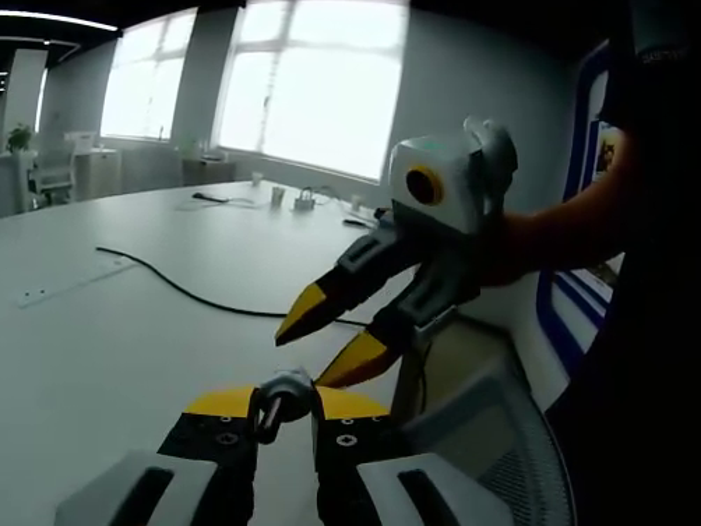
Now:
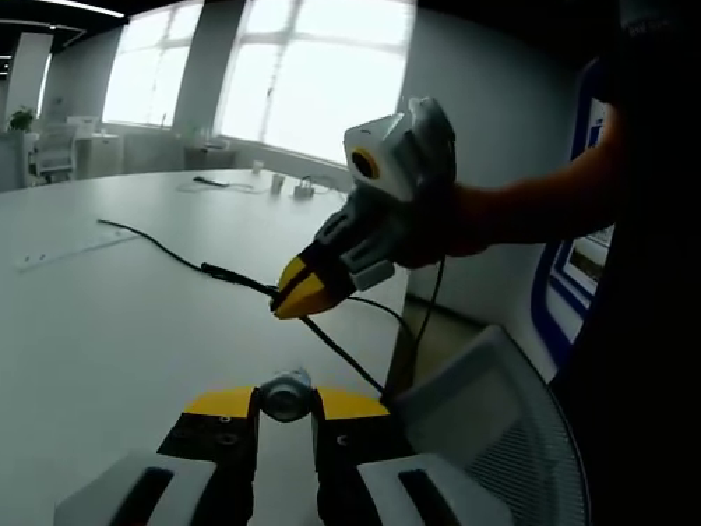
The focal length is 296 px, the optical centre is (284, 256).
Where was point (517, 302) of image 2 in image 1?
[522, 302]
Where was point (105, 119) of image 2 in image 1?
[103, 133]
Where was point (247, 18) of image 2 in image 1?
[241, 27]
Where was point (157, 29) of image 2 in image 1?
[151, 42]
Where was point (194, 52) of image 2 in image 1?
[189, 63]
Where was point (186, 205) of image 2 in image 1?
[185, 225]
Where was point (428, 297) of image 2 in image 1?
hidden
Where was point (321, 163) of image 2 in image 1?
[322, 172]
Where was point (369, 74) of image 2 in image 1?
[365, 79]
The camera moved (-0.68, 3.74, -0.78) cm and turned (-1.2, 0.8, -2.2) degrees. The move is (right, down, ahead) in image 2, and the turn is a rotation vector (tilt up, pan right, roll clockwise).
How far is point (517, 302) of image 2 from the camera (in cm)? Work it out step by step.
Match in image 1: (522, 302)
Lens distortion: too large to triangulate
Depth ~ 200.9 cm
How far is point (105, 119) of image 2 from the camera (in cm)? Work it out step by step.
Match in image 1: (103, 133)
Lens distortion: too large to triangulate
Depth ~ 392.3 cm
